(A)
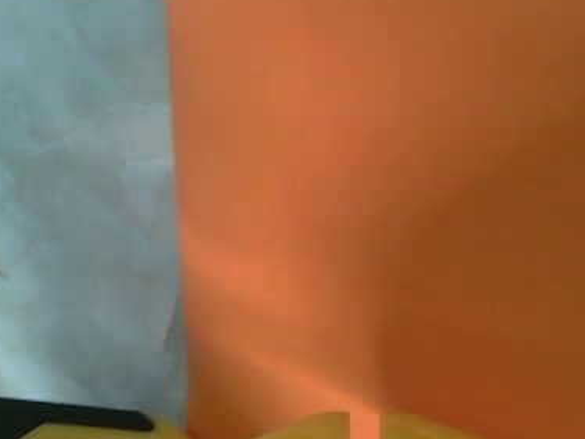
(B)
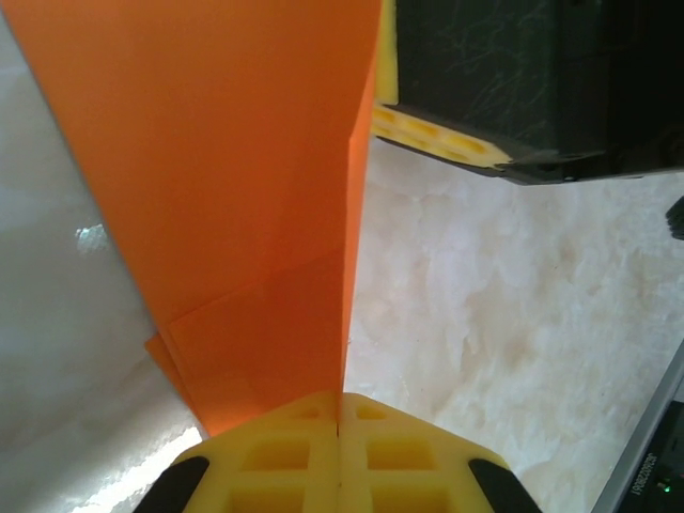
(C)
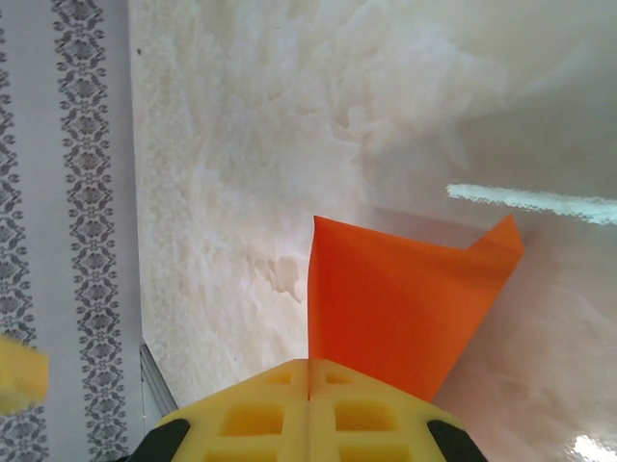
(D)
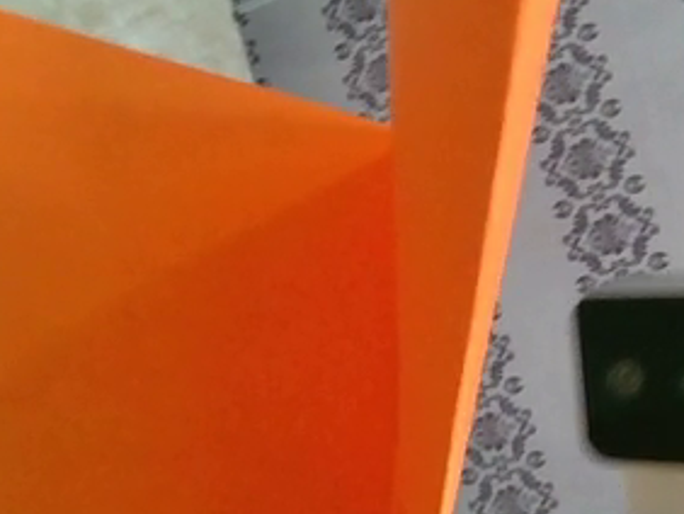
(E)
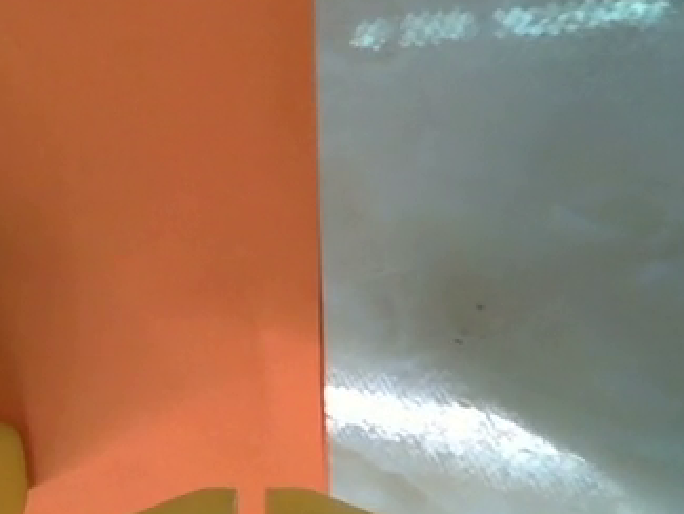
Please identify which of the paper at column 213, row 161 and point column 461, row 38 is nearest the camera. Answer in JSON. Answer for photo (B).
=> {"estimate": "point column 461, row 38"}
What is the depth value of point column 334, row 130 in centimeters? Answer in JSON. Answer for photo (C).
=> {"estimate_cm": 19.9}
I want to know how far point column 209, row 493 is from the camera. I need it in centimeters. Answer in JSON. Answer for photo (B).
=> {"estimate_cm": 5.5}
